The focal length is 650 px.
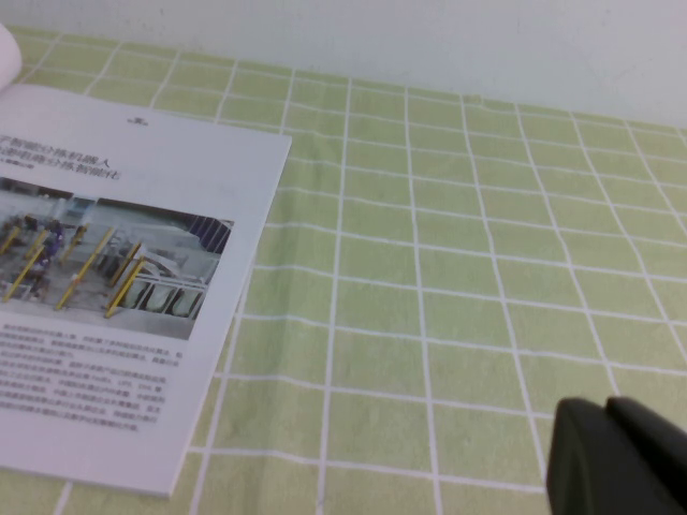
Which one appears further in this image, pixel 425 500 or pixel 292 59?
pixel 292 59

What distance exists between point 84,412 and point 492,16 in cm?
42.4

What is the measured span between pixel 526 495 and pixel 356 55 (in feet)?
1.28

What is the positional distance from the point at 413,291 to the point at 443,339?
37 mm

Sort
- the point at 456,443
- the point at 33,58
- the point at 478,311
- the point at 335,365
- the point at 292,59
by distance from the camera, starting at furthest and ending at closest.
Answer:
the point at 292,59
the point at 33,58
the point at 478,311
the point at 335,365
the point at 456,443

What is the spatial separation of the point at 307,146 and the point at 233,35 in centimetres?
14.6

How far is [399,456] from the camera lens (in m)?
0.28

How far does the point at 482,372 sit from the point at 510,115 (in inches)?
11.64

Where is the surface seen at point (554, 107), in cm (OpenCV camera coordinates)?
(18.3, -14.1, 56.5)

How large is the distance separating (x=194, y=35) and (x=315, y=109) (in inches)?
5.01

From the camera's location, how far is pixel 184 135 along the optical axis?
44.5cm

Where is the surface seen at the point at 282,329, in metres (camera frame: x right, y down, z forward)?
(-0.029, 0.029, 0.321)

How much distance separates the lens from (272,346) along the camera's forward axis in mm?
312

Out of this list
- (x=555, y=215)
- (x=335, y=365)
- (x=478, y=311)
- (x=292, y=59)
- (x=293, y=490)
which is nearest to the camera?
(x=293, y=490)

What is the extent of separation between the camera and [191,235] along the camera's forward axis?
1.199 ft

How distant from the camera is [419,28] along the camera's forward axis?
527 mm

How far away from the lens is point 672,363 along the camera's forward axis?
0.34 metres

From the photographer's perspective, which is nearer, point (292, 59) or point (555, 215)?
point (555, 215)

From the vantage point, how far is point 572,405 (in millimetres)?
111

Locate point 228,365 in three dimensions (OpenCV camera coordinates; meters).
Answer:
(-0.052, 0.043, 0.300)

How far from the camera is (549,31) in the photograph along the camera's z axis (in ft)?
1.72

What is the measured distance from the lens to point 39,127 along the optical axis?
0.42 metres

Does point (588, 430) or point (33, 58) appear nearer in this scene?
point (588, 430)
